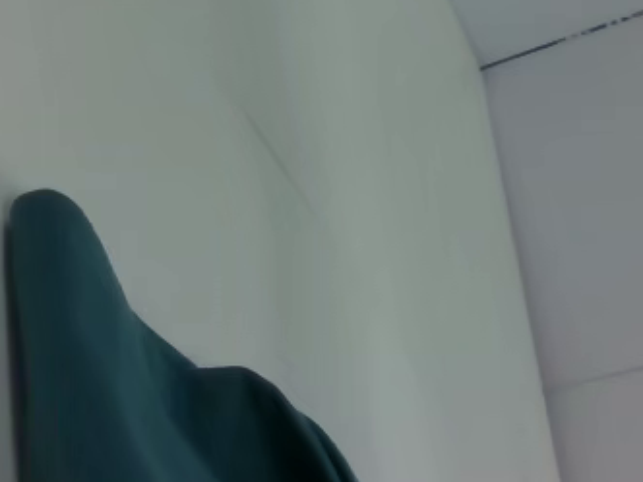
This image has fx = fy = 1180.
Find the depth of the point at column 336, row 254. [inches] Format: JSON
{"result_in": 22.2}

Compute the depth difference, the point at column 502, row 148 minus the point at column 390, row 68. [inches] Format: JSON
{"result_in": 15.8}

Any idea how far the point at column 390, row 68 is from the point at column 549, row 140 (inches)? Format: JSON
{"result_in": 16.7}

